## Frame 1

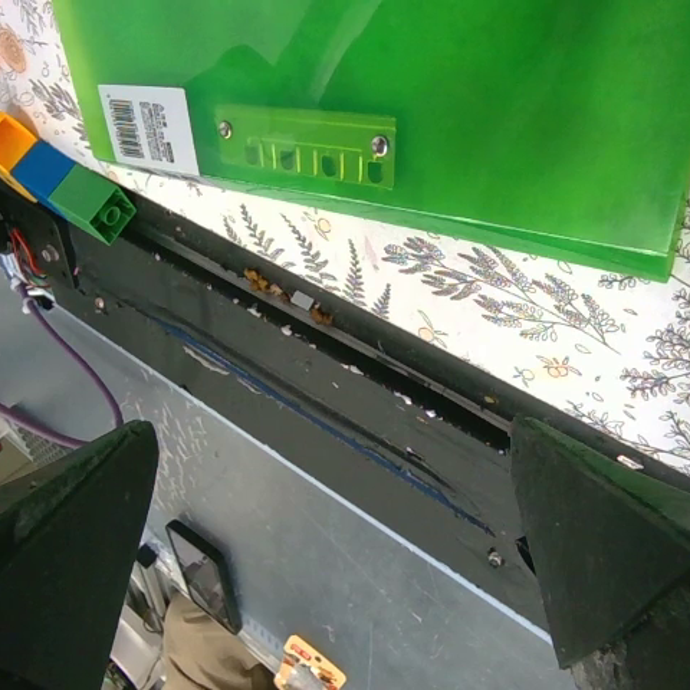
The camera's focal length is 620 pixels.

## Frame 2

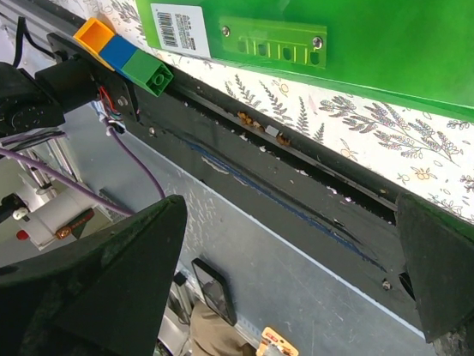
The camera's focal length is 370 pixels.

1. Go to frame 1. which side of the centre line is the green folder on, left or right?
Right
